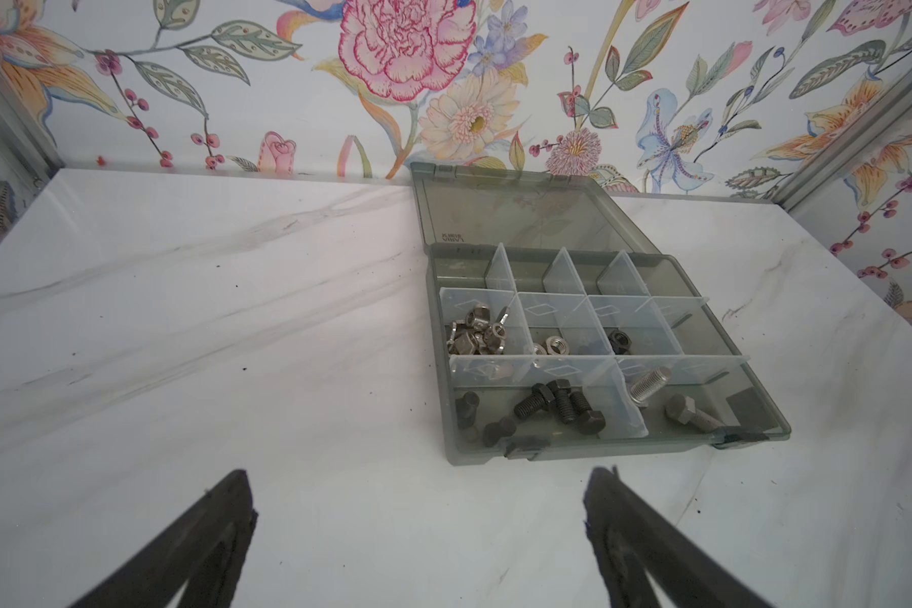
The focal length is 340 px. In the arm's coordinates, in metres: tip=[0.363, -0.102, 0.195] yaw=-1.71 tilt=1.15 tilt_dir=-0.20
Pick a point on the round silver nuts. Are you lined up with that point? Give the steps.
Round silver nuts: pixel (553, 345)
Where the gripper would land if lowered vertically: (378, 553)
Offset right in the picture ~ 0.169 m
Offset up in the picture ~ 0.165 m
Picture right, in the arm's axes = (cos(yaw), sin(yaw)) = (cos(-1.71), sin(-1.71)) = (-0.139, -0.990)
Picture up, in the arm's axes = (-sin(yaw), cos(yaw)) = (0.990, -0.139)
Move = offset right * picture right + offset up * picture up = 0.169 * (-0.139, -0.990) + 0.165 * (0.990, -0.139) = (0.140, -0.190) m
Goal = tip + move = (0.363, -0.102) + (0.140, -0.190) = (0.503, -0.292) m
Distance to move = sqrt(0.140**2 + (-0.190)**2) = 0.236 m
Lined up (within 0.02 m)? 0.236 >= 0.02, so no
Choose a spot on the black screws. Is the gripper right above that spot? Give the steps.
Black screws: pixel (566, 409)
Where the gripper would land if lowered vertically: (378, 553)
Offset right in the picture ~ 0.158 m
Offset up in the picture ~ 0.097 m
Picture right, in the arm's axes = (cos(yaw), sin(yaw)) = (cos(-1.71), sin(-1.71)) = (-0.139, -0.990)
Picture up, in the arm's axes = (-sin(yaw), cos(yaw)) = (0.990, -0.139)
Move = offset right * picture right + offset up * picture up = 0.158 * (-0.139, -0.990) + 0.097 * (0.990, -0.139) = (0.074, -0.170) m
Goal = tip + move = (0.363, -0.102) + (0.074, -0.170) = (0.437, -0.272) m
Distance to move = sqrt(0.074**2 + (-0.170)**2) = 0.185 m
Lined up (within 0.02 m)? 0.185 >= 0.02, so no
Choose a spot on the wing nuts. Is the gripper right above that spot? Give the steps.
Wing nuts: pixel (477, 335)
Where the gripper would land if lowered vertically: (378, 553)
Offset right in the picture ~ 0.083 m
Offset up in the picture ~ 0.161 m
Picture right, in the arm's axes = (cos(yaw), sin(yaw)) = (cos(-1.71), sin(-1.71)) = (-0.139, -0.990)
Picture up, in the arm's axes = (-sin(yaw), cos(yaw)) = (0.990, -0.139)
Move = offset right * picture right + offset up * picture up = 0.083 * (-0.139, -0.990) + 0.161 * (0.990, -0.139) = (0.148, -0.105) m
Goal = tip + move = (0.363, -0.102) + (0.148, -0.105) = (0.511, -0.207) m
Distance to move = sqrt(0.148**2 + (-0.105)**2) = 0.181 m
Lined up (within 0.02 m)? 0.181 >= 0.02, so no
